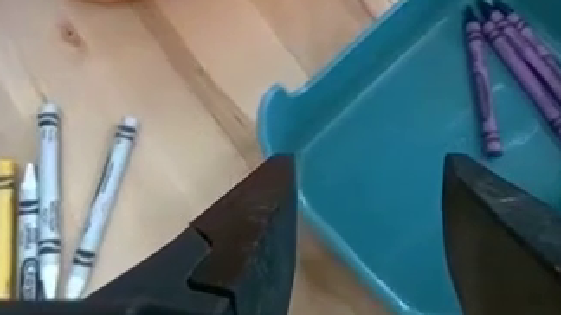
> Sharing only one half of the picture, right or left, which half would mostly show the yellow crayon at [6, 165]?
left
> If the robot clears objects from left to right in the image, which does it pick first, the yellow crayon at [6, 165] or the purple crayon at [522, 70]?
the yellow crayon
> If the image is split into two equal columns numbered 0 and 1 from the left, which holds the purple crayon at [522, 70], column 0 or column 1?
column 1
